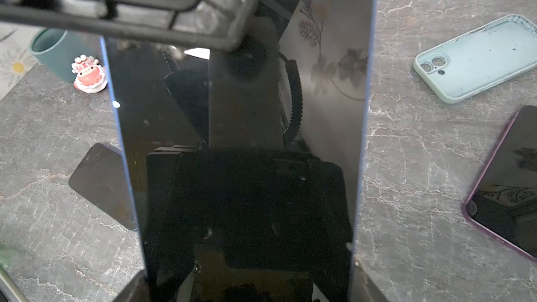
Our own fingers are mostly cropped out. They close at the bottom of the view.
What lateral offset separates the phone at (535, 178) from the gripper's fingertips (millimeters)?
286mm to the right
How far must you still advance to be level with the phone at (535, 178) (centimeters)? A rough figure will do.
approx. 14cm
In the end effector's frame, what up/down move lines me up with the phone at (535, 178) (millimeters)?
59mm down
